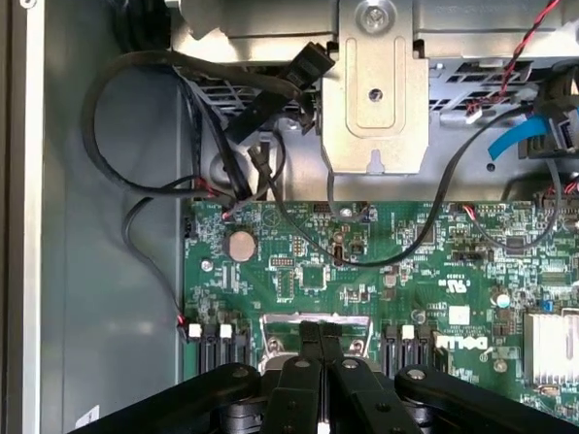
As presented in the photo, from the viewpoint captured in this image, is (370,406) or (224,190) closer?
(370,406)

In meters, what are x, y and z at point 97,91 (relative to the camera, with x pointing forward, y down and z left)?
(0.143, -0.047, 0.072)

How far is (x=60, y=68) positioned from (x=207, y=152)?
0.154 m

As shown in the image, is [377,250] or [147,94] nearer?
[147,94]

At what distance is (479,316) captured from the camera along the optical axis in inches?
9.94

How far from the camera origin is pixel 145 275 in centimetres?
21.1

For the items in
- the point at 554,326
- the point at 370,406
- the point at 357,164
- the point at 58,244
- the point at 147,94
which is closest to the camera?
the point at 370,406

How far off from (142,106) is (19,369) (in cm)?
14.0

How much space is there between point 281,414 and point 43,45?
0.425 ft

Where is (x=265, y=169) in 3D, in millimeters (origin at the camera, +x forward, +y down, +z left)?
(219, -27, 14)

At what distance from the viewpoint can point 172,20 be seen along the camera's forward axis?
185 millimetres

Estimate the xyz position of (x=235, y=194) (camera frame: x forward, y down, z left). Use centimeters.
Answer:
(27.1, -1.6, 3.8)

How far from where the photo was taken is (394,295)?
0.256 metres

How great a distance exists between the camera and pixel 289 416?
79mm

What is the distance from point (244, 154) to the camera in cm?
28.4

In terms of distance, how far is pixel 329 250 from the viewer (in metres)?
0.261

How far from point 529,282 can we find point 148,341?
0.243m

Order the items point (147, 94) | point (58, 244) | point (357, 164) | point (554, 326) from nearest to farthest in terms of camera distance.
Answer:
point (58, 244)
point (357, 164)
point (147, 94)
point (554, 326)

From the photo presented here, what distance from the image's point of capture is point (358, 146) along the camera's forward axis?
6.96 inches

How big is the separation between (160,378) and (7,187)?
158 millimetres

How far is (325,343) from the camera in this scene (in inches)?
5.14

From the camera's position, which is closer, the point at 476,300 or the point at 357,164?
the point at 357,164

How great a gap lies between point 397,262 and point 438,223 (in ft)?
0.123
